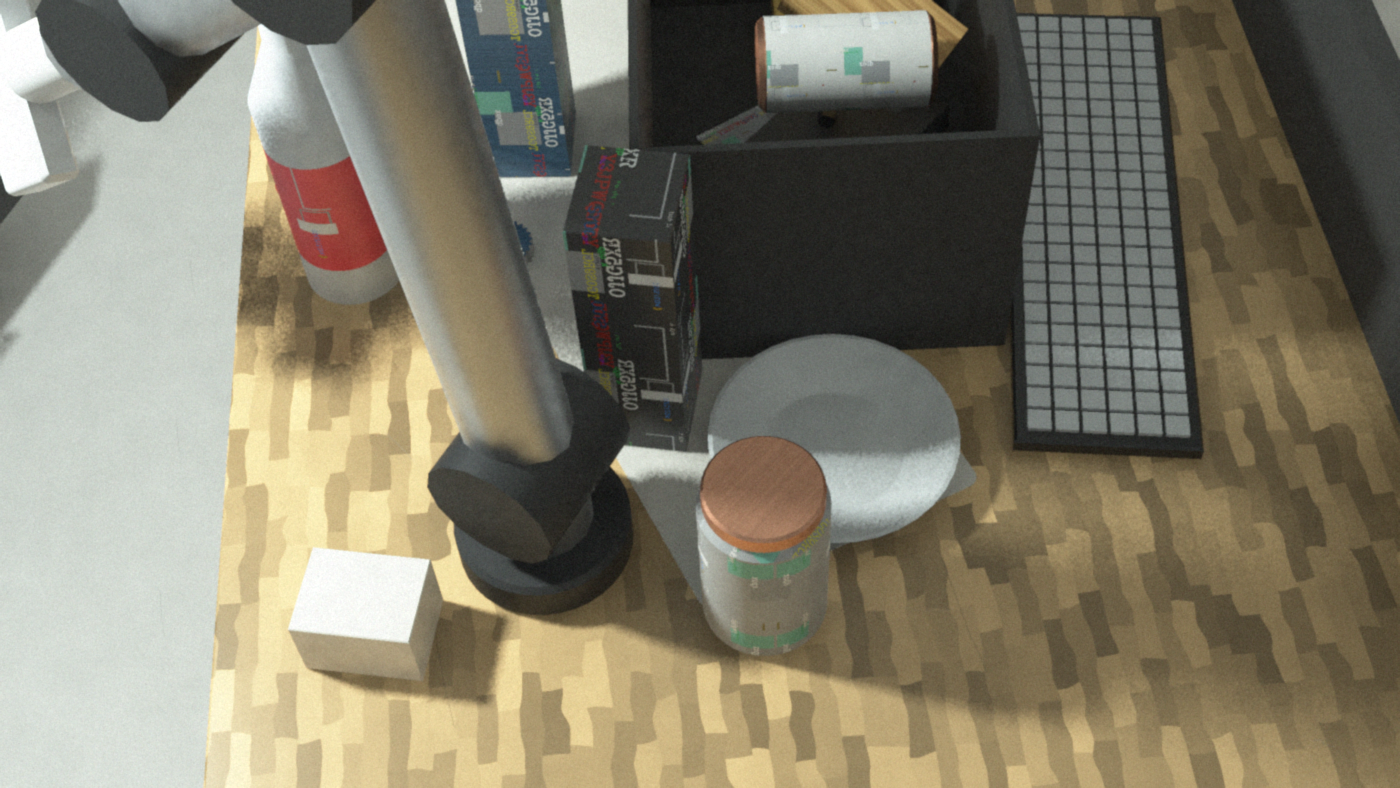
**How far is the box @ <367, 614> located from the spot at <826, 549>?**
11.6 inches.

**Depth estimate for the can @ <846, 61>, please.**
47.4 inches.

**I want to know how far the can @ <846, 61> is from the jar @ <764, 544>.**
14.1 inches.

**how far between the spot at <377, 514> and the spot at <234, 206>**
52.5 inches.

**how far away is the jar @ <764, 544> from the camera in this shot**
41.1 inches.

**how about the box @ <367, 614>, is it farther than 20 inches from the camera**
Yes.

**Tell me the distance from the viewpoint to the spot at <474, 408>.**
41.0 inches.

